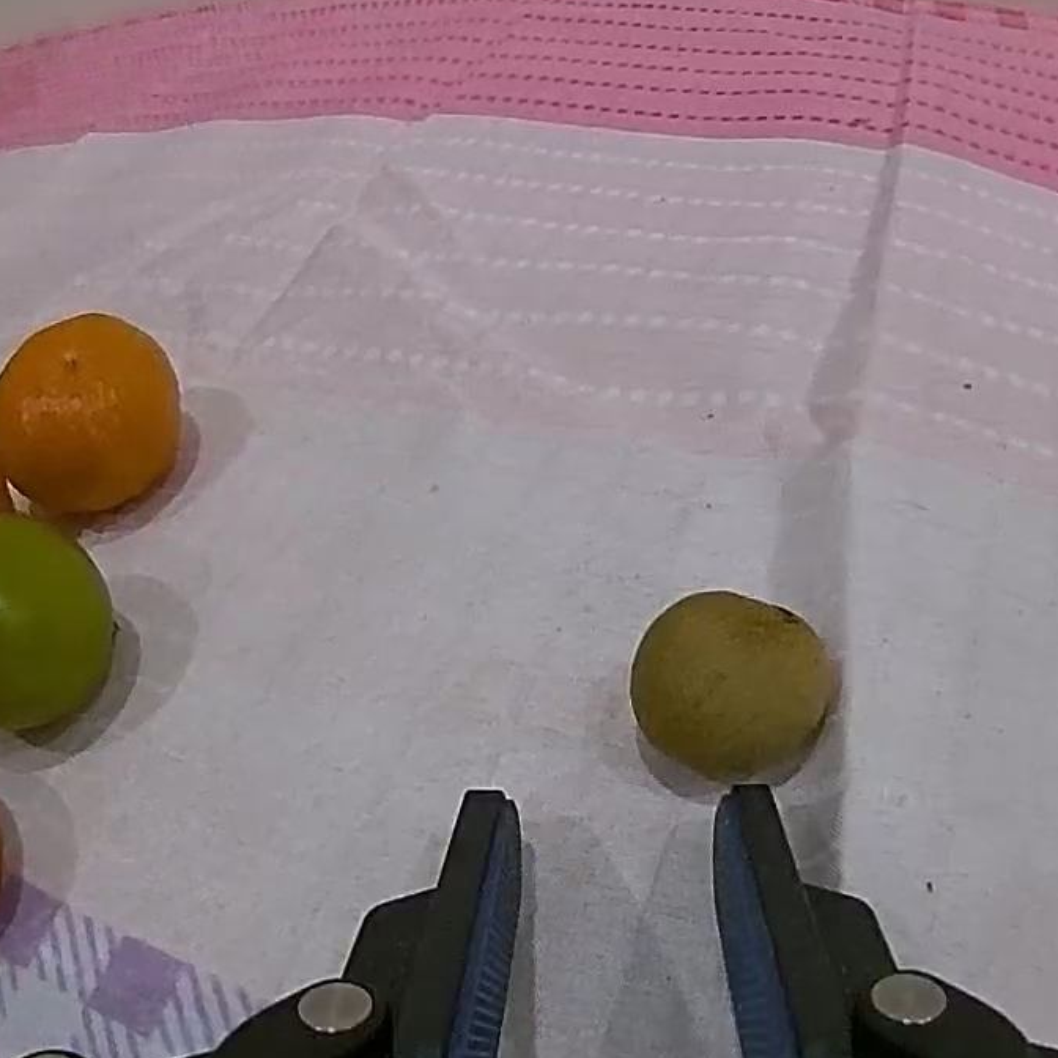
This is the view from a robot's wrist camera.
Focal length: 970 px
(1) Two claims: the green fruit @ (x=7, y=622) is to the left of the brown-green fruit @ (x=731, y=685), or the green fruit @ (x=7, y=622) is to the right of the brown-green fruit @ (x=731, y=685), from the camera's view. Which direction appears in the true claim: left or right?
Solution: left
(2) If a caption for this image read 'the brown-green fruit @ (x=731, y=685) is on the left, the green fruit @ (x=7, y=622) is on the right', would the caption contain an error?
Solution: yes
